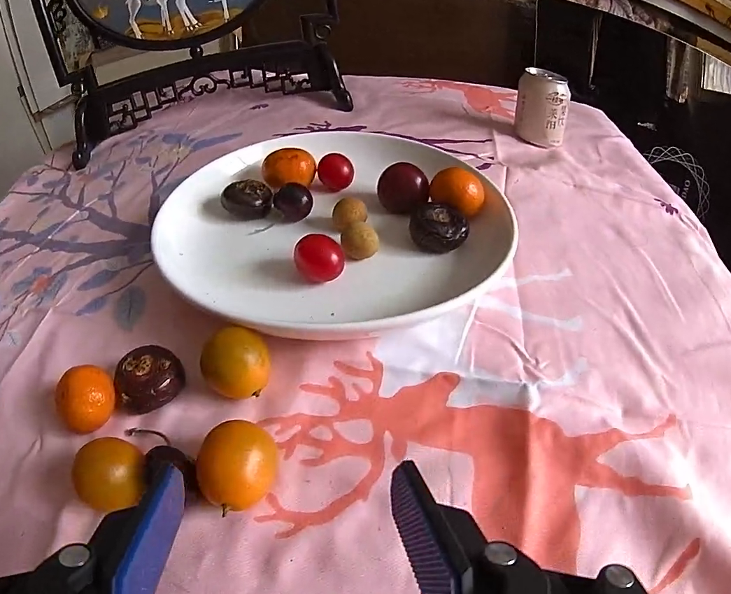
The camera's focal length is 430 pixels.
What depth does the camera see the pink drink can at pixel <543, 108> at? about 448 millimeters
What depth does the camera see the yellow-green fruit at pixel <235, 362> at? about 202 millimeters
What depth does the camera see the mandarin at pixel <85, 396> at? about 184 millimeters
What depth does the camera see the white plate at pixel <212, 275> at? about 278 millimeters
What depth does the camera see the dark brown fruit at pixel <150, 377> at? about 204 millimeters
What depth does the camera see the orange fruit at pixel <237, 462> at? about 163 millimeters
